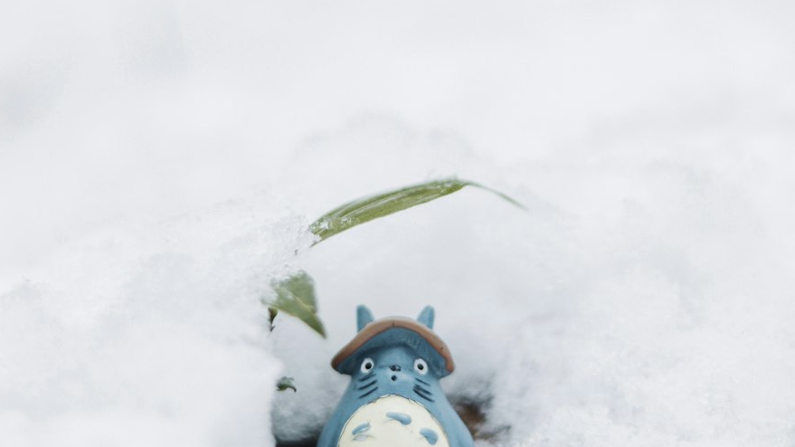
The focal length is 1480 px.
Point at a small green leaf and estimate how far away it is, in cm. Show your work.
Pixel: (391, 204)
Edges: (310, 225), (510, 195)
Span in pixels = √((510 - 310)² + (225 - 195)²) = 202 px
Actual span ≈ 4.2 cm
Distance from the camera = focal length · actual span / span in pixels = 1480 · 4.2 / 202 = 30.8 cm
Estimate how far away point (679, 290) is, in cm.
31.7
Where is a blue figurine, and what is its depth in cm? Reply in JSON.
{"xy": [395, 421], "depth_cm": 27.0}
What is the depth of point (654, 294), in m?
0.313
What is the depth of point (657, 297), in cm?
31.2
